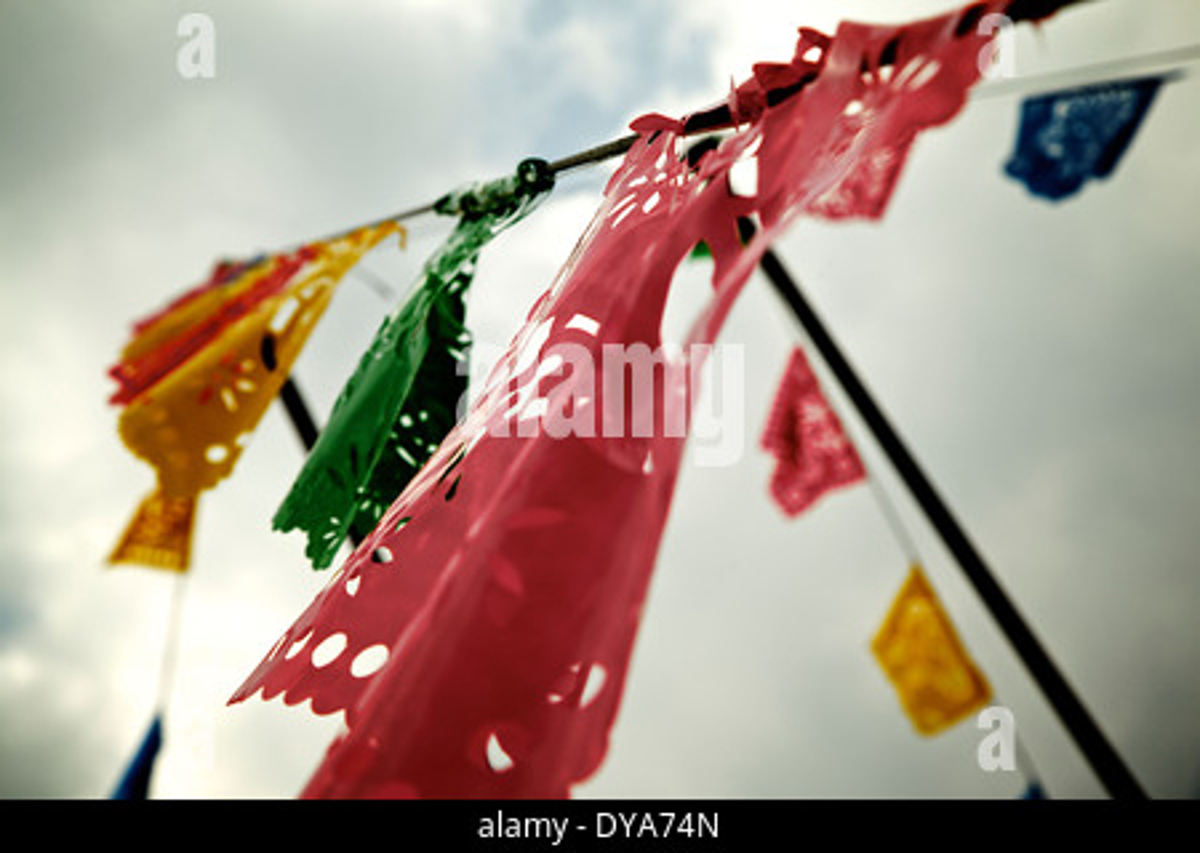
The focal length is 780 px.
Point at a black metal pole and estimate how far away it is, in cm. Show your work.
Pixel: (964, 550)
Edges: (766, 251), (1129, 795)
Apparent size = √((1129 − 766)² + (795 − 251)²) = 654 px
Physical size ≈ 79.1 cm
Distance = focal length × physical size ÷ apparent size = 780 × 79.1 ÷ 654 = 94.3 cm
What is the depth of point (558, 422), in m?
0.37
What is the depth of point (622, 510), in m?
0.35
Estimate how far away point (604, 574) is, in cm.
33.7
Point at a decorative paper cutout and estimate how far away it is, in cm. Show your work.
Pixel: (404, 379)
Edges: (313, 561), (526, 161)
Apparent size = √((526 − 313)² + (561 − 161)²) = 453 px
Physical size ≈ 37.5 cm
Distance = focal length × physical size ÷ apparent size = 780 × 37.5 ÷ 453 = 64.6 cm
